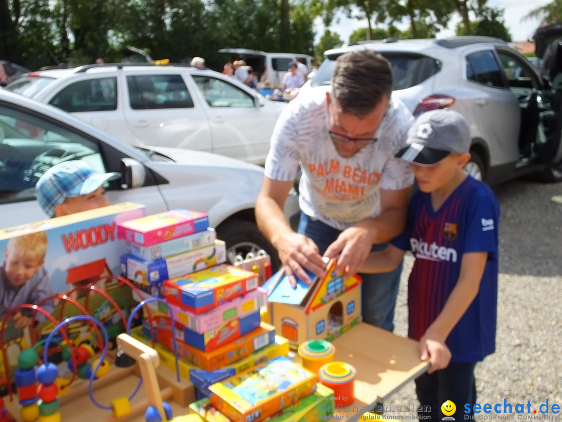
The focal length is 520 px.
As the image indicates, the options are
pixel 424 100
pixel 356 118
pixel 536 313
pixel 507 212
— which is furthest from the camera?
pixel 507 212

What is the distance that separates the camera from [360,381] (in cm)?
163

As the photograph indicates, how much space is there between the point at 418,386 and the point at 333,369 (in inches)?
38.3

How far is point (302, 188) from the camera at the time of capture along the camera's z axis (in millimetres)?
2604

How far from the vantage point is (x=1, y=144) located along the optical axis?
2662 millimetres

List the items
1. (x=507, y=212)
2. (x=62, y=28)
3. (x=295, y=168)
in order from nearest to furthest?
(x=295, y=168), (x=507, y=212), (x=62, y=28)

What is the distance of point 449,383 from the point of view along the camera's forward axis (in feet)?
6.84

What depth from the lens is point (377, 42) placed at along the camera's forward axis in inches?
238

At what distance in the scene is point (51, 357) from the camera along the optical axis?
152cm

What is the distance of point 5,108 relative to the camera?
2518 mm

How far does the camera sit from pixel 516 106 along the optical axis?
6324 millimetres

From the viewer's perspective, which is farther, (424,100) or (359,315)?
(424,100)

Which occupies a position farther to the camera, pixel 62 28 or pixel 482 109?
pixel 62 28

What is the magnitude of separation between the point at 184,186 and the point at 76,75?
376 centimetres

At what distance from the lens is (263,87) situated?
51.5ft

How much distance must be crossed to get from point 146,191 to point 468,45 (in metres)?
4.45

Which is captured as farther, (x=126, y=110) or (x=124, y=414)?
(x=126, y=110)

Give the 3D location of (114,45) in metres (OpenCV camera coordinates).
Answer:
(-7.72, -7.65, 24.14)

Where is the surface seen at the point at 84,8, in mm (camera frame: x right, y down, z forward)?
(-8543, -8814, 22672)

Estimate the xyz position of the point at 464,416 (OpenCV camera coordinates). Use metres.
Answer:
(0.74, 0.83, 2.10)

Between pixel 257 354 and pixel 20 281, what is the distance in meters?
0.73

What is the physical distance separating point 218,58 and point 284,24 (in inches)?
215

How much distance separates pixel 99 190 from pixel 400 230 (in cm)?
124
